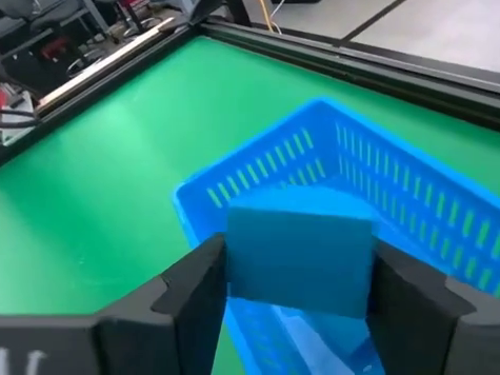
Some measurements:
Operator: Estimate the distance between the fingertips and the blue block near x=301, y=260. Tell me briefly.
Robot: Something like 2.2cm.
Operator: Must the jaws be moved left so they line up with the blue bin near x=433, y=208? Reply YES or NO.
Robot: NO
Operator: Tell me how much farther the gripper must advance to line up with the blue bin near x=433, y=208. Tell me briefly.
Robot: The blue bin near x=433, y=208: 5.0cm.
